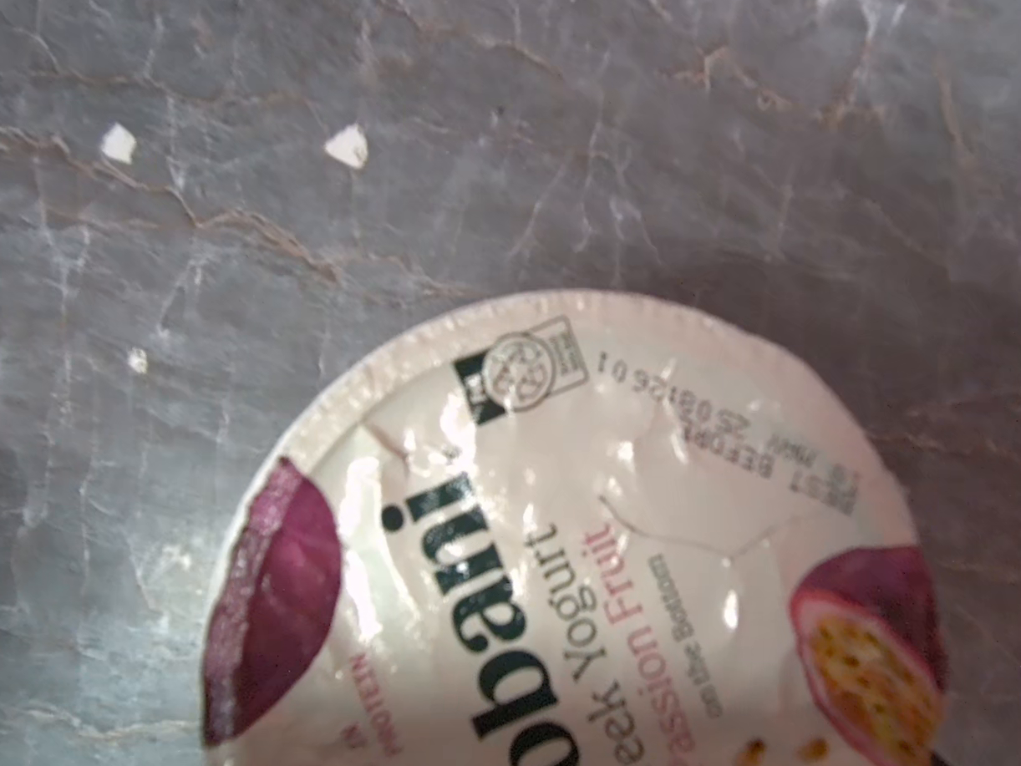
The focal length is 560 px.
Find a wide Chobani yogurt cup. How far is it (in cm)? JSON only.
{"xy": [570, 594], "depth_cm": 6.8}
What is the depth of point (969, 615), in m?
0.135
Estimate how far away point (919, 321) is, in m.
0.132
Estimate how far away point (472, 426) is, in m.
0.069
